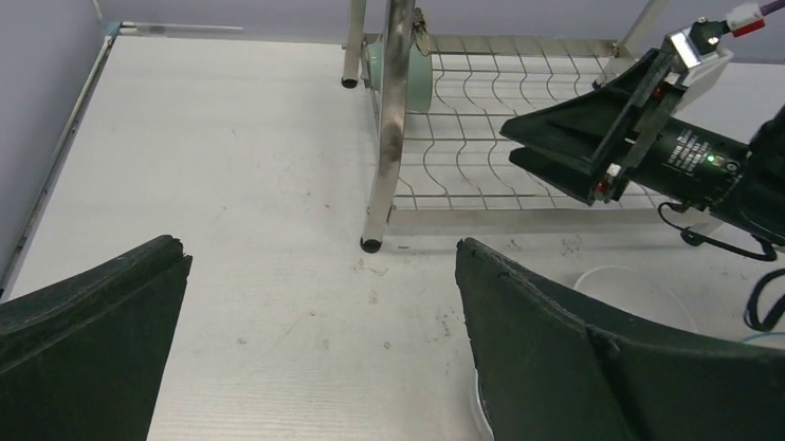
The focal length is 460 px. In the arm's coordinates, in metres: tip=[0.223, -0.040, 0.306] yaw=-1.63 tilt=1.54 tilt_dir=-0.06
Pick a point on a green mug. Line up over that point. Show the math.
Green mug: pixel (419, 97)
Going straight down, the gripper lands at: (300, 425)
Error right in the image ~ 0.118 m
Error up in the image ~ 0.338 m
Image right, in the arm's axes = (cos(yaw), sin(yaw)) = (cos(-1.63), sin(-1.63)) = (-0.059, -0.998)
Image up, in the arm's axes = (-sin(yaw), cos(yaw)) = (0.998, -0.059)
Move = error right * image right + error up * image up = 0.118 * (-0.059, -0.998) + 0.338 * (0.998, -0.059) = (0.330, -0.138) m
New position = tip + move = (0.223, -0.040) + (0.330, -0.138) = (0.553, -0.178) m
Distance to move = sqrt(0.330**2 + (-0.138)**2) = 0.358 m
Lined up to begin with (within 0.02 m)? 0.358 >= 0.02, so no
